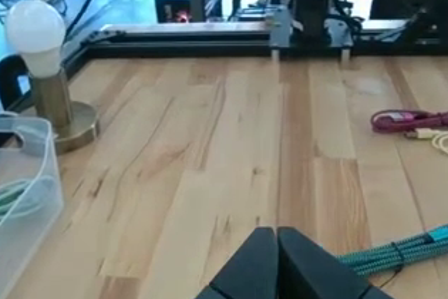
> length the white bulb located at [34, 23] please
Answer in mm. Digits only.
76
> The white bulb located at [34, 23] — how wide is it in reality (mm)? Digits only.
54
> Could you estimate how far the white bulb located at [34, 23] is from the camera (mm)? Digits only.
462
